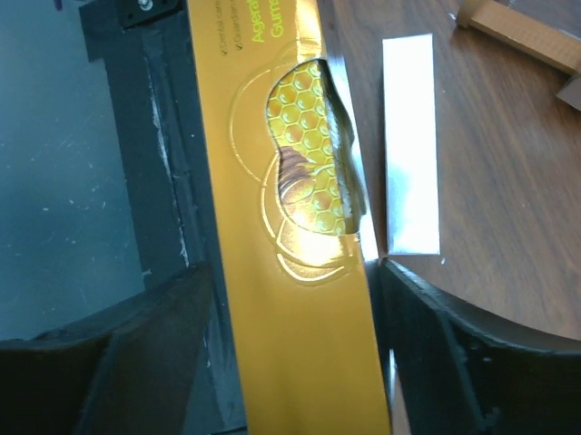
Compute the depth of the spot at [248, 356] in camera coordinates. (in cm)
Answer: About 10 centimetres from the camera.
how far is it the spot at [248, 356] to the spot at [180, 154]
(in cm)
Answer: About 29 centimetres.
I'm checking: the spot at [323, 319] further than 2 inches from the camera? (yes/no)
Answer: yes
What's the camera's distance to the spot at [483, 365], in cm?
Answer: 7 centimetres.
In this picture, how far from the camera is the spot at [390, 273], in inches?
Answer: 5 inches, roughly.
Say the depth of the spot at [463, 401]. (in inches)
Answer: I'd say 3 inches.
